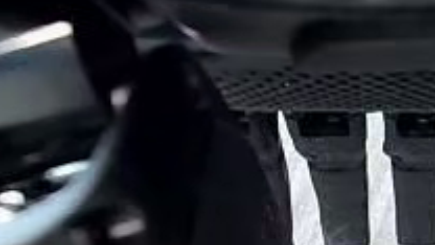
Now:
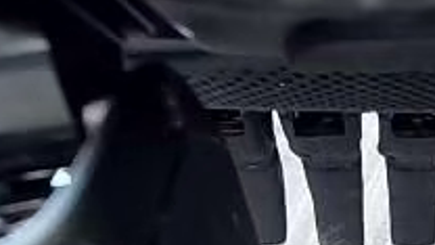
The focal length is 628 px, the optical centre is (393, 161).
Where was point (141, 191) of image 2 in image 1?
on the gripper
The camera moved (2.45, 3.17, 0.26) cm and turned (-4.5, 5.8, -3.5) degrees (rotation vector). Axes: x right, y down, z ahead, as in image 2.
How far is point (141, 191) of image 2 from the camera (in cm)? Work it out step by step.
Match in image 1: it moves with the camera, so can't triangulate
Depth by eye ≈ 5.4 cm
